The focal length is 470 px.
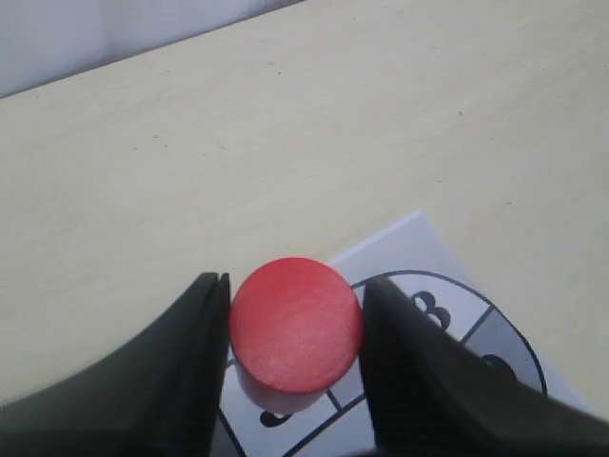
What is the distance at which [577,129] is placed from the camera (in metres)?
0.328

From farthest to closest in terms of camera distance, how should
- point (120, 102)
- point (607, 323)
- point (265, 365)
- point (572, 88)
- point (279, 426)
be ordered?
point (572, 88) > point (120, 102) > point (607, 323) > point (279, 426) > point (265, 365)

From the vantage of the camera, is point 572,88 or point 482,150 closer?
point 482,150

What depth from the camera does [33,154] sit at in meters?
0.277

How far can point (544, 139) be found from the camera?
1.048 feet

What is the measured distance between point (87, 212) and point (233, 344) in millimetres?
179

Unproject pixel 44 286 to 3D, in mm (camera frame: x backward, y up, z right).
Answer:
(-232, -39, -127)

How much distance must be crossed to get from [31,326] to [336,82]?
0.782 ft

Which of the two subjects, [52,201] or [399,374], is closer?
[399,374]

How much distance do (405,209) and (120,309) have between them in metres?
0.164

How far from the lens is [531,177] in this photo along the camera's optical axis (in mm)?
300

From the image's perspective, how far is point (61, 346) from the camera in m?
0.217

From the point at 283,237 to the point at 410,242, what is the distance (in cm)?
7.2

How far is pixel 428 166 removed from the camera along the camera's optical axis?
0.298m

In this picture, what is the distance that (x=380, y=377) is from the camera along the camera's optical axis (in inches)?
3.88

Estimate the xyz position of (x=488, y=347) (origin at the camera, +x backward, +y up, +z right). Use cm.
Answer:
(-23.5, -7.0, 9.2)

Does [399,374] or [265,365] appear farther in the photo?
[265,365]

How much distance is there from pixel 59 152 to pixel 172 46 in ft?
0.384

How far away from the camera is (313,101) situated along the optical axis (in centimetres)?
32.2

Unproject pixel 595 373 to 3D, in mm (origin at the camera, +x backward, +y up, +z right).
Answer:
(-232, -82, 144)

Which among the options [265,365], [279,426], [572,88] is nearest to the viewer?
[265,365]

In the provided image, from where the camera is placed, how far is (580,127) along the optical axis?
1.082 feet

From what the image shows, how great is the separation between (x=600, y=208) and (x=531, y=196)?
0.043 metres
